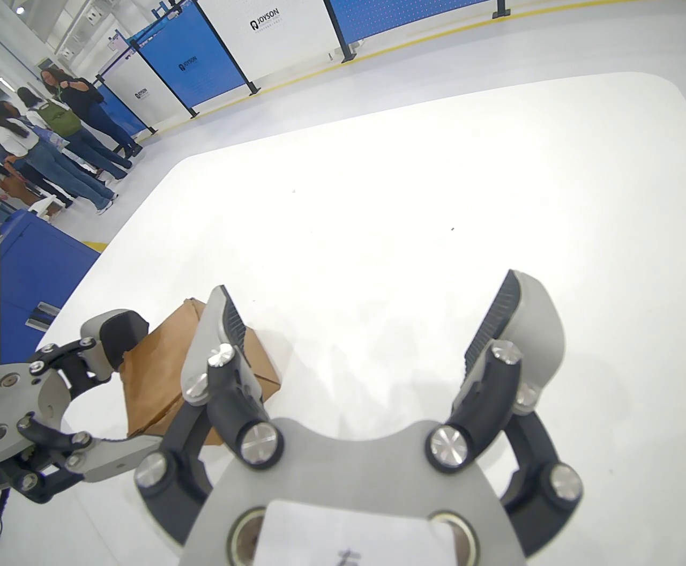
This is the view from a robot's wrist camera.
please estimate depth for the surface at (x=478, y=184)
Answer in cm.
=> 27.3 cm.
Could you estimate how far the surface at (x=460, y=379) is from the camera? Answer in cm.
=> It's roughly 18.3 cm from the lens.
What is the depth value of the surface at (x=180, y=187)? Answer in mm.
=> Approximately 598 mm.
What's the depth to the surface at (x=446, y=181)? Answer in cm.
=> 29.2 cm.
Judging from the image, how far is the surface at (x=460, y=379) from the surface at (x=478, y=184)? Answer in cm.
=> Just about 20.1 cm.
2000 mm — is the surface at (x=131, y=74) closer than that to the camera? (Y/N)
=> N.
